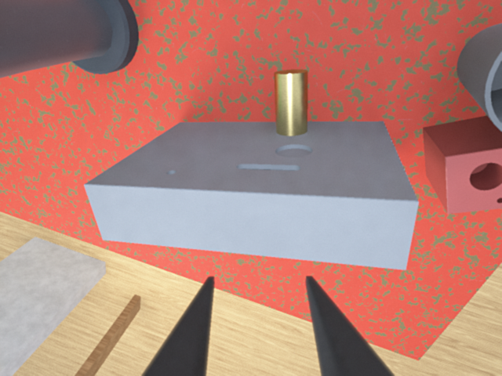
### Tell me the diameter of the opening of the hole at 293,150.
1.2 in

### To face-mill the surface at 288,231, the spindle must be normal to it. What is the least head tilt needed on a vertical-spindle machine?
0 deg

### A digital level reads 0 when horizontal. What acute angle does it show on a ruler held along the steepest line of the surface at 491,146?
88 deg

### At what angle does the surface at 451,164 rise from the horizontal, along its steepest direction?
0 deg

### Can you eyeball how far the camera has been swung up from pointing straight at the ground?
31 deg

